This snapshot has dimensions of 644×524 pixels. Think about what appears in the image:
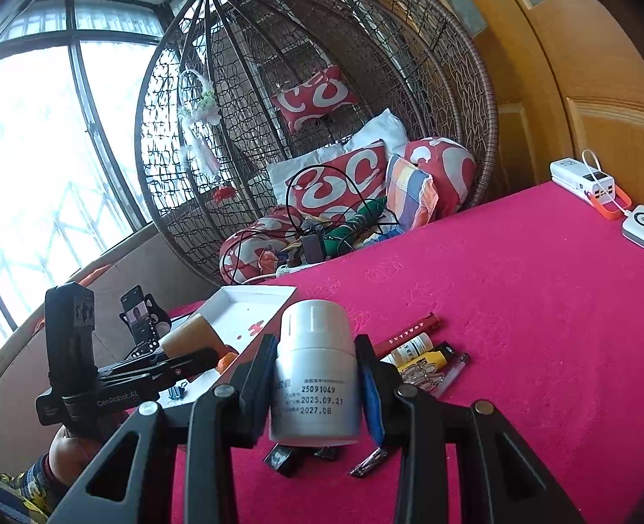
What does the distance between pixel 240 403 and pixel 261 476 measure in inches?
7.84

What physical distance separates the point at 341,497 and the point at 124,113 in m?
1.54

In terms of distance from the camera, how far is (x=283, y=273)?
0.59m

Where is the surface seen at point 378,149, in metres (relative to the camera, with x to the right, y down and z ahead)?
(0.198, -0.391, 0.837)

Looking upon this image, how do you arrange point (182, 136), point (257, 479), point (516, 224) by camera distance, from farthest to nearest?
point (182, 136)
point (516, 224)
point (257, 479)

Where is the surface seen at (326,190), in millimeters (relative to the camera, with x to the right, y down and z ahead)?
(17, -247, 885)

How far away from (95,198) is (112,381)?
3.384 ft

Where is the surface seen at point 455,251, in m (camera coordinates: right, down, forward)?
(0.197, -0.017, 0.354)

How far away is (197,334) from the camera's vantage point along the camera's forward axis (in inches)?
7.86

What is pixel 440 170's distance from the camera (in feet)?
1.40

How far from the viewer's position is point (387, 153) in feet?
2.73

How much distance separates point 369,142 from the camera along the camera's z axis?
0.88 meters

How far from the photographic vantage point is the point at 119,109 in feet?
2.74

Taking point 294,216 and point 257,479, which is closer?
point 257,479

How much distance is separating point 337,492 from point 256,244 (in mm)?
603

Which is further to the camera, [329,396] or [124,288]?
[124,288]

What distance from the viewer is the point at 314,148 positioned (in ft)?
3.47

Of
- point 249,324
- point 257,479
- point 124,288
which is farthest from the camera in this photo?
point 124,288

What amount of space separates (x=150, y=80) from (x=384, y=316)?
90.2cm

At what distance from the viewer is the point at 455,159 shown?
0.43 m

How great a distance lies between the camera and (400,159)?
2.049 ft

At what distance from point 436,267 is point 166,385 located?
0.35 m
